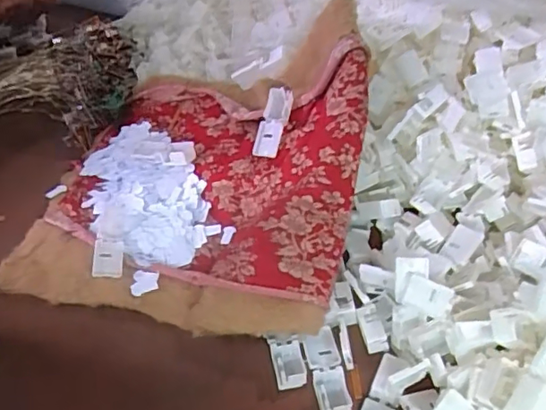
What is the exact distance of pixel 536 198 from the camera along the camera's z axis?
389mm

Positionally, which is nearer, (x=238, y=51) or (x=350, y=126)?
(x=350, y=126)

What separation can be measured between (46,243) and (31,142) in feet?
0.46

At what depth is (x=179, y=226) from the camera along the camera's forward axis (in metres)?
0.41

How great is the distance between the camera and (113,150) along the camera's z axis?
1.580ft

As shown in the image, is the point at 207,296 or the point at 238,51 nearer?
the point at 207,296

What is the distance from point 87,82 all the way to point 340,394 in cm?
33.8

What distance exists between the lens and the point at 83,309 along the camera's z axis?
1.240 feet

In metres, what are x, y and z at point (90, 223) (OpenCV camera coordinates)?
(-0.137, 0.014, 0.426)

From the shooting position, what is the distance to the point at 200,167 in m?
0.45

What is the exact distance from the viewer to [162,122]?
1.618 feet

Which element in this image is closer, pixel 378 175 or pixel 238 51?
pixel 378 175

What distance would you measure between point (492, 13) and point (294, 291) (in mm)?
252

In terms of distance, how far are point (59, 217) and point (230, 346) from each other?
169 mm

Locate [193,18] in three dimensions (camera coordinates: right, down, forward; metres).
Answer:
(-0.078, -0.184, 0.560)

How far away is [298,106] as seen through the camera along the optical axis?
443 mm

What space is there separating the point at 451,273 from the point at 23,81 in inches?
15.08

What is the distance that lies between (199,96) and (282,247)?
17.7 centimetres

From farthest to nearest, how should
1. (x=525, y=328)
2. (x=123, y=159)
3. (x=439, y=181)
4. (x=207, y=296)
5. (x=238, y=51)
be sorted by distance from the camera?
1. (x=238, y=51)
2. (x=123, y=159)
3. (x=439, y=181)
4. (x=207, y=296)
5. (x=525, y=328)

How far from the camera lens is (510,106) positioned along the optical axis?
1.297 feet

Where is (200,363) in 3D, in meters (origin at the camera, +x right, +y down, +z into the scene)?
(-0.045, 0.097, 0.351)

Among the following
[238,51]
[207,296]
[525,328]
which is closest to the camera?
[525,328]

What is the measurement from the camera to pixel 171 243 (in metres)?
0.41
